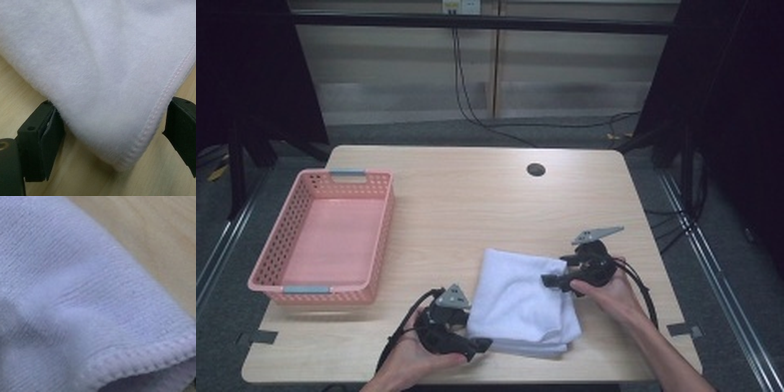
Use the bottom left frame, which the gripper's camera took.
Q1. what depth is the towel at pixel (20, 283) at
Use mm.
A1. 105mm

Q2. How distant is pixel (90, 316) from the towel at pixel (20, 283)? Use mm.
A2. 30mm

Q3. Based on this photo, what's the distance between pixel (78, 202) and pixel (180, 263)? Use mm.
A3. 55mm

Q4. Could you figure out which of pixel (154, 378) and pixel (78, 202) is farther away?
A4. pixel (78, 202)

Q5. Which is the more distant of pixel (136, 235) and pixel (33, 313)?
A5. pixel (136, 235)

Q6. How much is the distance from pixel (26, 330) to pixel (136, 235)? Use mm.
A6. 64mm

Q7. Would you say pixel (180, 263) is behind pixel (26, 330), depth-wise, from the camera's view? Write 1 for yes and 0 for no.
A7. 1

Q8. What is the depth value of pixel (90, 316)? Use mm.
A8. 90mm

